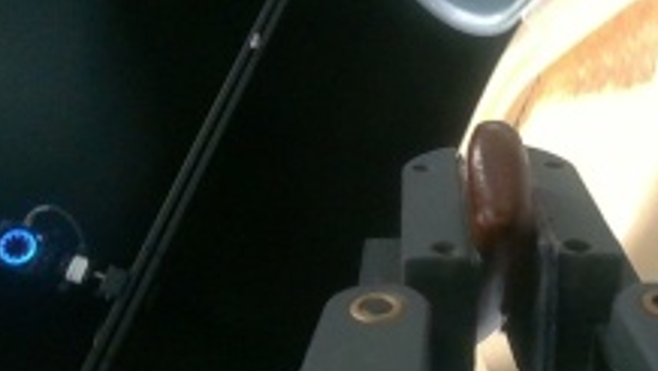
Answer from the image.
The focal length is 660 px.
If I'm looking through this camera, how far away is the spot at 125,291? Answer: 1.19 m
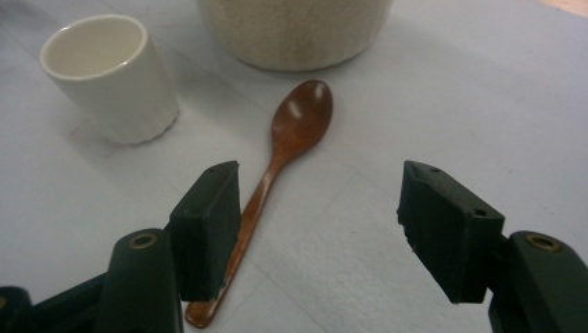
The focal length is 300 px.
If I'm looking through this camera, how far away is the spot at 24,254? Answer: 0.19 m
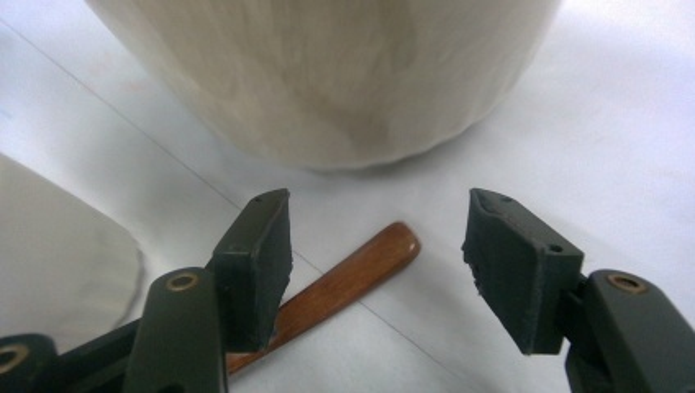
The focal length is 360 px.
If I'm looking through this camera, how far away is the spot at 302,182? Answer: 0.16 m
